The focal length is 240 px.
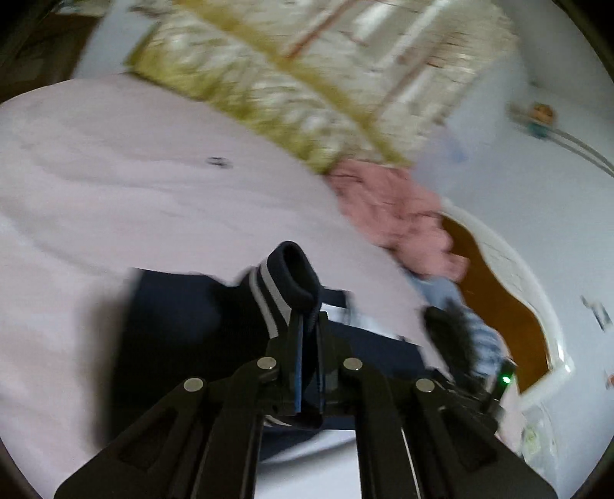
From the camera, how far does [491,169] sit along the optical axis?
4.031 ft

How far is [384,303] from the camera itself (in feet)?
1.973

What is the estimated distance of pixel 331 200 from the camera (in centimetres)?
95.5

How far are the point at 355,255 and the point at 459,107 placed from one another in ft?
4.348

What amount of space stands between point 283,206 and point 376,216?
58.5 cm

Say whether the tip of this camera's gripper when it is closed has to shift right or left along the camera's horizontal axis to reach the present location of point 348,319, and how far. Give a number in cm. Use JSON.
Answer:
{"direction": "right", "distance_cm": 7.9}

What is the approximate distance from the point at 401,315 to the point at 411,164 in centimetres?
104.4

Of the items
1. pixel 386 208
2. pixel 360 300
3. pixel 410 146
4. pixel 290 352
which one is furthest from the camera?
pixel 410 146

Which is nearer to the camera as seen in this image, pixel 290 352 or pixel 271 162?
pixel 290 352

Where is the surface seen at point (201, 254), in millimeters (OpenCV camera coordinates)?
(-134, -1, 285)

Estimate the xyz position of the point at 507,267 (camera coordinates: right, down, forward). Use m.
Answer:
(1.137, 0.065, 0.960)

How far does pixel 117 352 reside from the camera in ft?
0.436

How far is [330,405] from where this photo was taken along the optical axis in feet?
0.211

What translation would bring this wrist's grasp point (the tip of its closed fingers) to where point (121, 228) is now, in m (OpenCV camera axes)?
(-0.213, -0.066, 0.082)

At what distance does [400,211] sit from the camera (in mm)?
1019

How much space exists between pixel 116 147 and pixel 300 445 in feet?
1.631

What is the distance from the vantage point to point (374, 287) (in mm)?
631

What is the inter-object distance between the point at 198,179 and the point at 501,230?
5.192ft

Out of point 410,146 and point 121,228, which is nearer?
point 121,228

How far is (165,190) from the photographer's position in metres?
0.308

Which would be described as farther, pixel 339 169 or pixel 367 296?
pixel 339 169

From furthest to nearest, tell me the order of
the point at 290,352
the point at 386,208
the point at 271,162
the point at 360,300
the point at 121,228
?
1. the point at 386,208
2. the point at 271,162
3. the point at 360,300
4. the point at 121,228
5. the point at 290,352

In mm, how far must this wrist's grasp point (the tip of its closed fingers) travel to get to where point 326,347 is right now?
43

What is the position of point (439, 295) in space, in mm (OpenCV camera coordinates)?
(524, 156, 805)

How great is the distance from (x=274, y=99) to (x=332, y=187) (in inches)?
20.37

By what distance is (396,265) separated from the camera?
984mm

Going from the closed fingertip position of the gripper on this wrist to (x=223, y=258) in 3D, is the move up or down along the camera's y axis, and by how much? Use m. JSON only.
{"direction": "up", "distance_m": 0.031}
